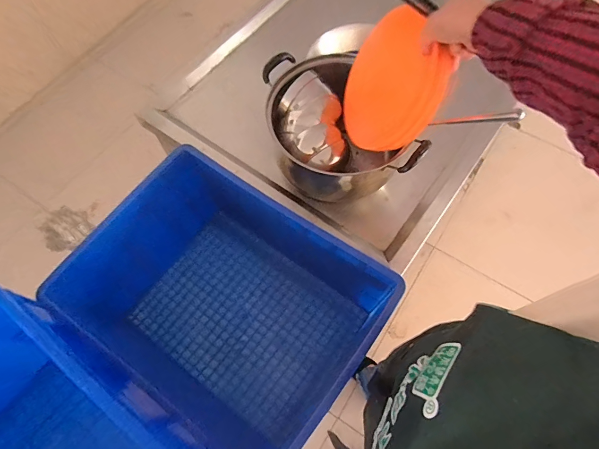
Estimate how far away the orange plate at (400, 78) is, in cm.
61.0
